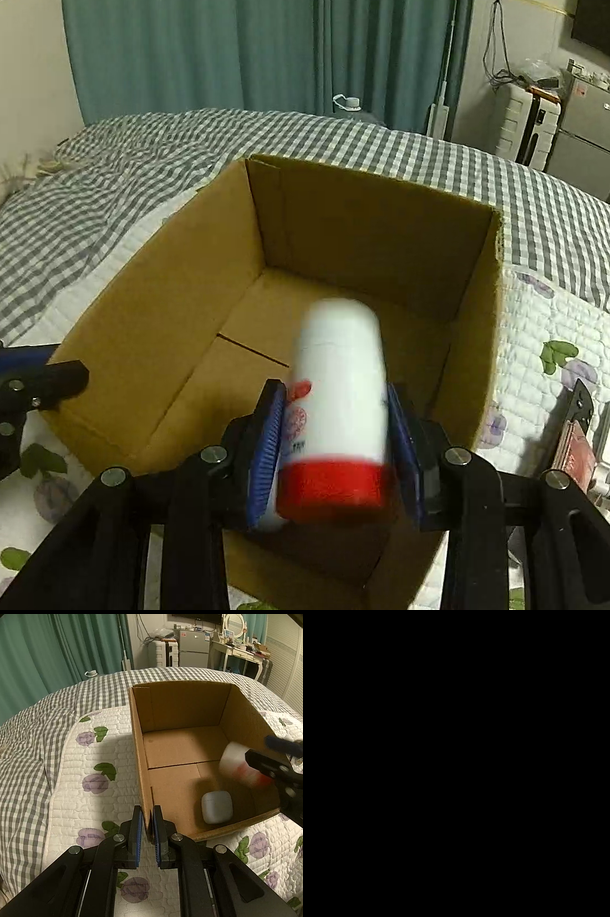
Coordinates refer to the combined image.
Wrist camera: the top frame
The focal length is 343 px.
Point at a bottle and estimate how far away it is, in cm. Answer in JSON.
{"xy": [336, 401], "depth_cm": 9.7}
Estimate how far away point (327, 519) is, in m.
0.082
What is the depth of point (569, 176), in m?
1.389
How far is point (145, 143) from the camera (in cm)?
54.3
